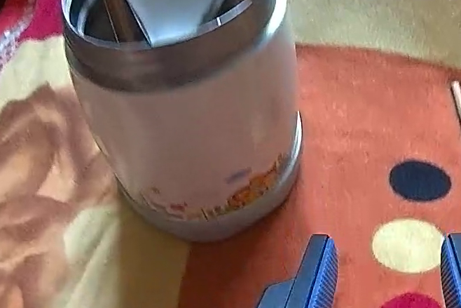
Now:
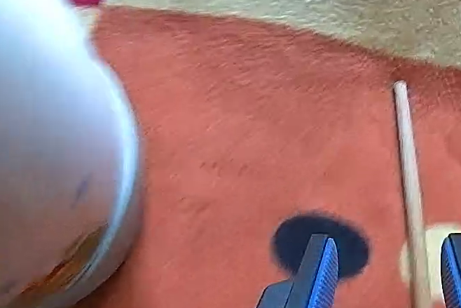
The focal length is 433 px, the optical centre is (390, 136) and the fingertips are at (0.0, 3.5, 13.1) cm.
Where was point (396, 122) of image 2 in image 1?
[456, 106]
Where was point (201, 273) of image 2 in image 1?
[343, 200]
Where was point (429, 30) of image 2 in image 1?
out of view
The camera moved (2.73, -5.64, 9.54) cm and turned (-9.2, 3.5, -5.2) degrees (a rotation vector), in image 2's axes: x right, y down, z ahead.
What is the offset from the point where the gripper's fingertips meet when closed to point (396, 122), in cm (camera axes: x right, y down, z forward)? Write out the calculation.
Same point in image 1: (456, 106)
Lens distortion: small
Corrected for the turn = (456, 106) rotated by (9.2, -3.5, 5.2) degrees = (436, 40)
Parallax in y = 40 - 122 = -82 px
Pixels from centre = 40 - 136 = -96 px
Depth = (focal length · move down - pixels from centre · move ahead) / parallax = (433 · (-5.64) - (-96) · 9.54) / (-82) = (-2442.12 - (-915.84)) / (-82) = -1526.28 / (-82) = 18.6 cm
Right of the camera = (x - centre x) · depth / focal length = (396 - 390) · 18.6 / 433 = 0.3 cm
Down from the camera = (y - centre y) · depth / focal length = (122 - 136) · 18.6 / 433 = -0.6 cm
From the fingertips = (right, down, depth) - fingertips = (0.3, -0.6, 18.6) - (0.0, 3.5, 13.1) = (0.3, -4.1, 5.5) cm
Between the fingers? no
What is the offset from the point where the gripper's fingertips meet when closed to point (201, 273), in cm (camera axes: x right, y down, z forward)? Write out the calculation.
Same point in image 1: (343, 200)
Lens distortion: too large to triangulate
Depth by eye ≈ 14.1 cm
Right of the camera ≈ -6.9 cm
Down from the camera ≈ 5.0 cm
From the fingertips = (right, down, depth) - fingertips = (-6.9, 5.0, 14.1) - (0.0, 3.5, 13.1) = (-6.9, 1.5, 1.0) cm
Between the fingers? no
